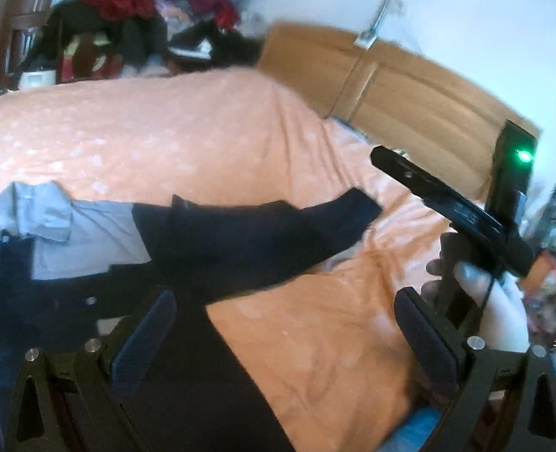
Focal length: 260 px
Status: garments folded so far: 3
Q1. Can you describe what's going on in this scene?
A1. The camera looks over a bed with a peach-orange cover, where dark and light grey clothing is spread out. A gripper with dark pads reaches in from the bottom, and on the right a gloved hand holds a black device with a green light. A wooden board and a pale wall are behind the bed.

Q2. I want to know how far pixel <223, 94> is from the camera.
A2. 0.860 metres

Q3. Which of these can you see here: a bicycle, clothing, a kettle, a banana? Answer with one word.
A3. Clothing

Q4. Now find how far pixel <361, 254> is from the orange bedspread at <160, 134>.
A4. 0.560 metres

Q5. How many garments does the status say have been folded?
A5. 3 garments

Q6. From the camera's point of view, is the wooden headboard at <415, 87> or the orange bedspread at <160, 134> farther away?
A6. the wooden headboard

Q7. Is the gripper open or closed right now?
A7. The gripper is open.

